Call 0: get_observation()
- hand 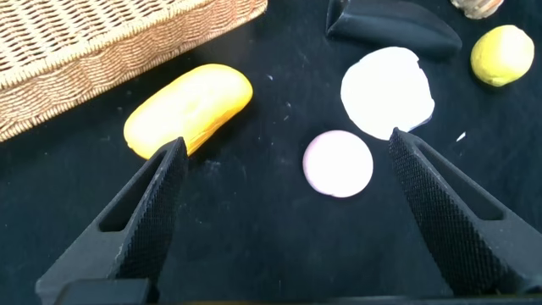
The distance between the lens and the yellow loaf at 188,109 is 22.5 cm.
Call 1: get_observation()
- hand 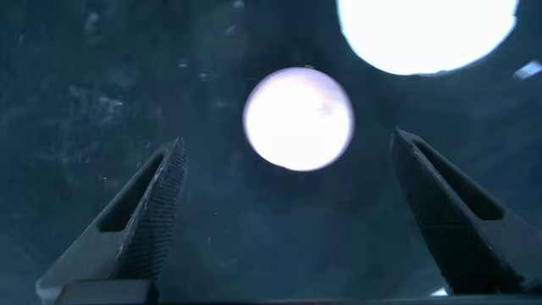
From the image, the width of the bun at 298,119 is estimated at 7.2 cm.
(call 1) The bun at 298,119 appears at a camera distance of 16.8 cm.
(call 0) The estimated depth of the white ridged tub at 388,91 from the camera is 30.3 cm.
